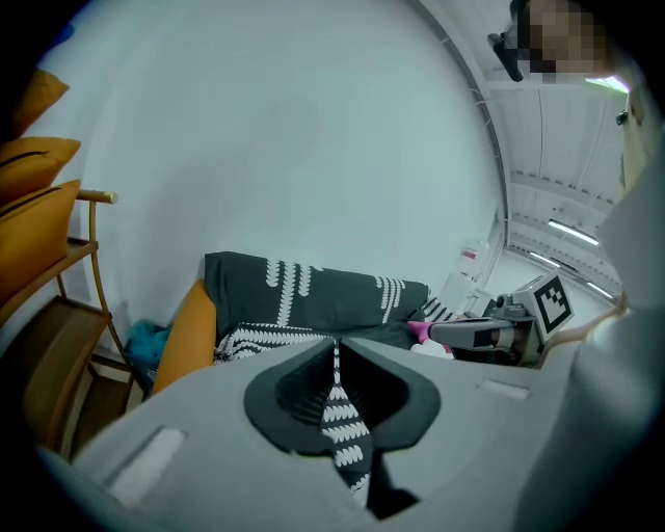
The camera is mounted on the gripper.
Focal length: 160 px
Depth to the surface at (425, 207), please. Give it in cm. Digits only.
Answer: 90.3
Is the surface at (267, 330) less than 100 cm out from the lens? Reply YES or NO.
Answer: YES
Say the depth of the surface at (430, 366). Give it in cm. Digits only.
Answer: 6.2
